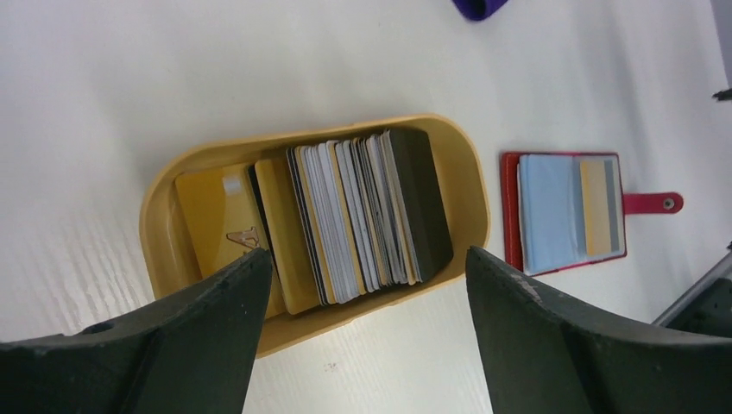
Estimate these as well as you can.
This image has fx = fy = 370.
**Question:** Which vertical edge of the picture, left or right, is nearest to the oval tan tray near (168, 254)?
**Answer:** left

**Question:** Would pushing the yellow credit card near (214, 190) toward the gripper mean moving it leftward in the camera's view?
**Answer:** no

